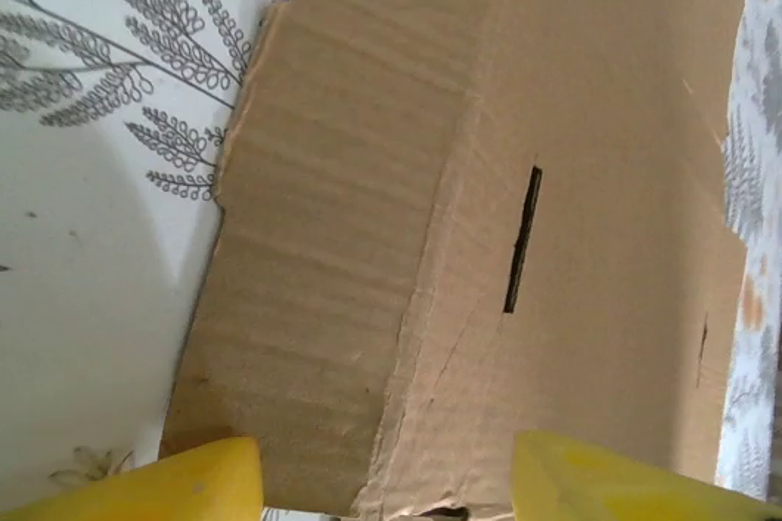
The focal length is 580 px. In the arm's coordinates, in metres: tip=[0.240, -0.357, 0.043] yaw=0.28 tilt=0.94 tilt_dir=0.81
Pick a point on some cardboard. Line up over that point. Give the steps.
Cardboard: at (462, 45)
Spot straight below the gripper: (315, 438)
Offset right in the image ~ 0.035 m
Offset up in the image ~ 0.077 m
Image right, in the arm's axes = (cos(yaw), sin(yaw)) = (cos(0.28), sin(0.28)) = (0.961, 0.276)
Image up, in the arm's axes = (-sin(yaw), cos(yaw)) = (-0.276, 0.961)
Move = offset right * image right + offset up * image up = 0.035 * (0.961, 0.276) + 0.077 * (-0.276, 0.961) = (0.012, 0.084) m
New position = tip + move = (0.240, -0.357) + (0.012, 0.084) = (0.252, -0.273) m
Length of the move = sqrt(0.012**2 + 0.084**2) = 0.085 m
Lined up already (within 0.02 m)? 0.085 >= 0.02, so no
